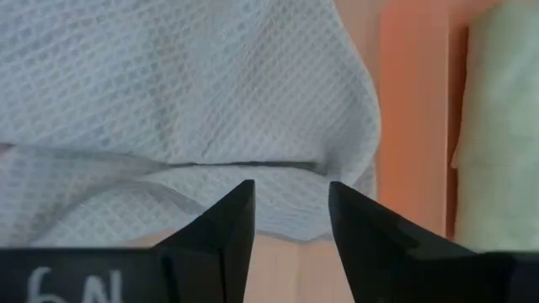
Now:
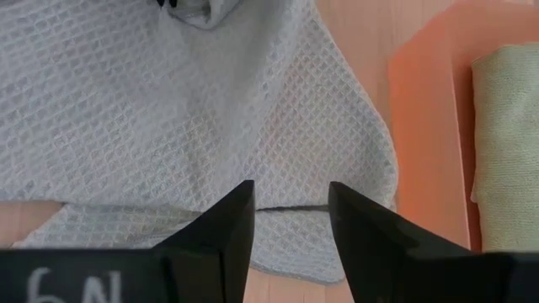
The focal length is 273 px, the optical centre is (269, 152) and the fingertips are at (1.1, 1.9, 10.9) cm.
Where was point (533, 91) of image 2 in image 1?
[531, 52]
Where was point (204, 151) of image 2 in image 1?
[173, 96]
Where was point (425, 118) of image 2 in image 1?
[413, 73]
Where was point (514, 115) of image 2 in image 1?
[508, 78]
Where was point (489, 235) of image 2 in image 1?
[466, 202]
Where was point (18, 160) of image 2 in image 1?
out of view
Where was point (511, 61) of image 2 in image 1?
[513, 17]
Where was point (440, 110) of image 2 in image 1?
[429, 64]
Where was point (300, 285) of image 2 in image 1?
[271, 242]
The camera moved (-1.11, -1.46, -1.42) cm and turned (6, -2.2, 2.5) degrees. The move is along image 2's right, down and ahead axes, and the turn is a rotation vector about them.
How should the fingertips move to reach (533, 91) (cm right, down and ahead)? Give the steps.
Match in image 1: (531, 52)
Lens distortion: small
With the camera's turn undone = (531, 52) rotated by (-6, 2.2, -2.5) degrees = (538, 69)
Disparity in y = 69 − 91 = -22 px
Pixels from centre = 69 − 152 = -83 px
Depth = (focal length × move down − pixels from centre × move ahead) / disparity = (273 × (-1.46) − (-83) × (-1.42)) / (-22) = (-398.58 − 117.86) / (-22) = -516.44 / (-22) = 23.5 cm
Right of the camera ≈ 23.0 cm
Down from the camera ≈ -5.3 cm
From the fingertips = (right, down, depth) − fingertips = (23.0, -5.3, 23.5) − (1.1, 1.9, 10.9) = (21.9, -7.2, 12.6) cm
If I closed now, would that point be between the fingertips? no
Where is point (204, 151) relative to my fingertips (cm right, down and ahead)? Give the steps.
Match in image 1: (173, 96)
Lens distortion: small
With the camera's turn undone = (173, 96) rotated by (-6, 2.2, -2.5) degrees = (184, 130)
Disparity in y = 130 − 151 = -21 px
Pixels from centre = 130 − 152 = -22 px
Depth = (focal length × move down − pixels from centre × move ahead) / disparity = (273 × (-1.46) − (-22) × (-1.42)) / (-21) = (-398.58 − 31.24) / (-21) = -429.82 / (-21) = 20.5 cm
Right of the camera = (x − centre x) × depth / focal length = (204 − 269) × 20.5 / 273 = -4.9 cm
Down from the camera = (y − centre y) × depth / focal length = (151 − 152) × 20.5 / 273 = -0.1 cm
From the fingertips = (right, down, depth) − fingertips = (-4.9, -0.1, 20.5) − (1.1, 1.9, 10.9) = (-6.0, -2.0, 9.6) cm
If I closed now, would that point be between the fingertips? no
